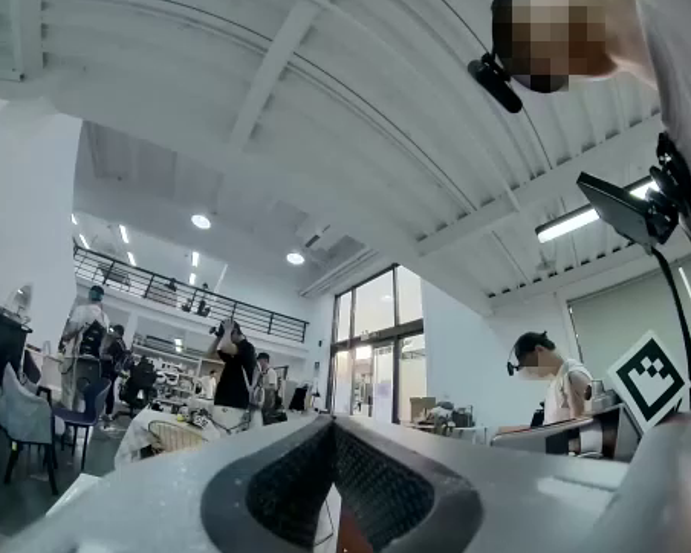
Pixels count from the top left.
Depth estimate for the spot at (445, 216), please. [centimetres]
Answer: It's roughly 207.3 cm from the lens.
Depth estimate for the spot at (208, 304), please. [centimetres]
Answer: It's roughly 621.3 cm from the lens.
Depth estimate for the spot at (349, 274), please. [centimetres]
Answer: It's roughly 666.0 cm from the lens.
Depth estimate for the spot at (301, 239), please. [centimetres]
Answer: It's roughly 677.6 cm from the lens.
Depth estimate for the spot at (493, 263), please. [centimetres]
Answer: It's roughly 264.2 cm from the lens.
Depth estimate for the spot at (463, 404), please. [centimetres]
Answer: It's roughly 307.2 cm from the lens.
